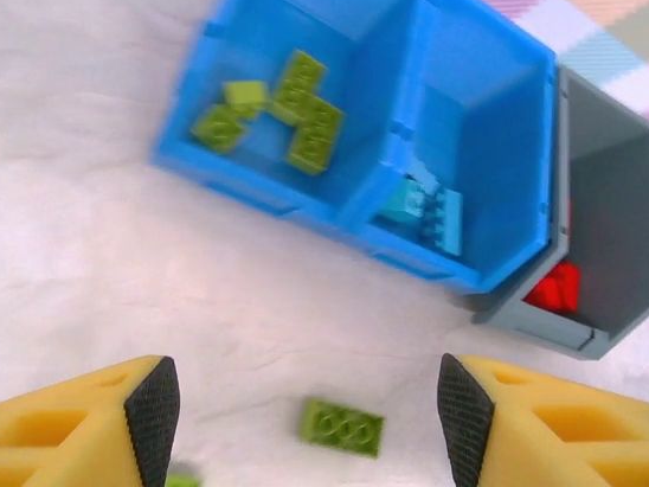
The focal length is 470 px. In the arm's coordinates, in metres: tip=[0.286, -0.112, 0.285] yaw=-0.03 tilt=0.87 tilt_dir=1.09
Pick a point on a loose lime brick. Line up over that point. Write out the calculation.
Loose lime brick: at (341, 428)
Going straight down, the gripper lands at: (128, 359)
Gap right in the picture ≈ 0.158 m
Gap up in the picture ≈ -0.052 m
Picture right, in the arm's axes = (cos(yaw), sin(yaw)) = (cos(-0.03), sin(-0.03)) = (1.000, -0.030)
Picture up, in the arm's axes = (-sin(yaw), cos(yaw)) = (0.030, 1.000)
Move = gap right · picture right + gap up · picture up = 0.158 · (1.000, -0.030) + (-0.052) · (0.030, 1.000) = (0.156, -0.057) m
Target = tip + move = (0.286, -0.112) + (0.156, -0.057) = (0.442, -0.169) m
Distance to move = √(0.156² + (-0.057)²) = 0.166 m
Lined up before the move (within 0.02 m)? 0.166 ≥ 0.02, so no
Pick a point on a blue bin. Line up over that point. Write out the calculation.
Blue bin: at (430, 1)
Going straight down, the gripper lands at: (128, 359)
Gap right in the picture ≈ 0.197 m
Gap up in the picture ≈ 0.283 m
Picture right, in the arm's axes = (cos(yaw), sin(yaw)) = (cos(-0.03), sin(-0.03)) = (1.000, -0.030)
Picture up, in the arm's axes = (-sin(yaw), cos(yaw)) = (0.030, 1.000)
Move = gap right · picture right + gap up · picture up = 0.197 · (1.000, -0.030) + 0.283 · (0.030, 1.000) = (0.205, 0.277) m
Target = tip + move = (0.286, -0.112) + (0.205, 0.277) = (0.491, 0.165) m
Distance to move = √(0.205² + 0.277²) = 0.345 m
Lined up before the move (within 0.02 m)? 0.345 ≥ 0.02, so no
